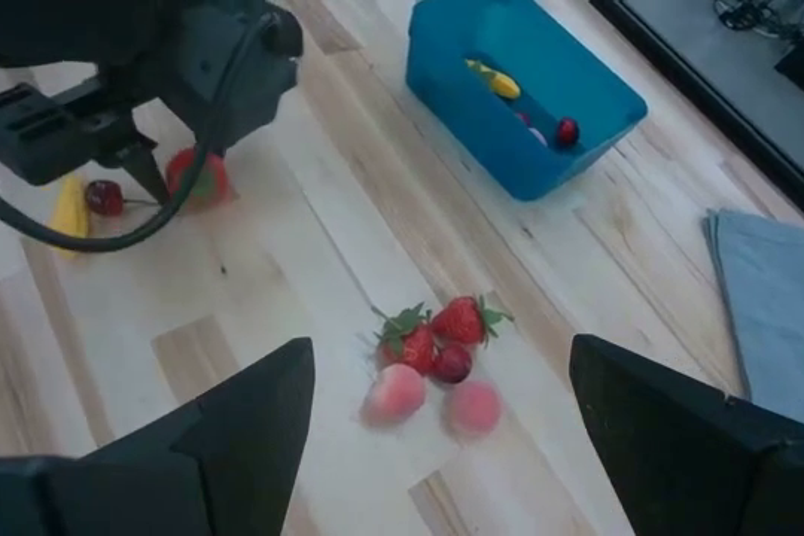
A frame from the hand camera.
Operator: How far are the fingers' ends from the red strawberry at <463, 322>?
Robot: 8.1 inches.
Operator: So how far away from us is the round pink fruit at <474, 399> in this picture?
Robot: 11.5 inches.
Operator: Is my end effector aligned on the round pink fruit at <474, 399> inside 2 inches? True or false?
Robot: False.
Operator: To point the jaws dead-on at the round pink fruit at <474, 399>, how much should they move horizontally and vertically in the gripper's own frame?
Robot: 1.4 inches to the right; 4.7 inches down.
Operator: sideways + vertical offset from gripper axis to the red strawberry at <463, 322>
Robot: 1.3 inches to the right; 3.3 inches down.
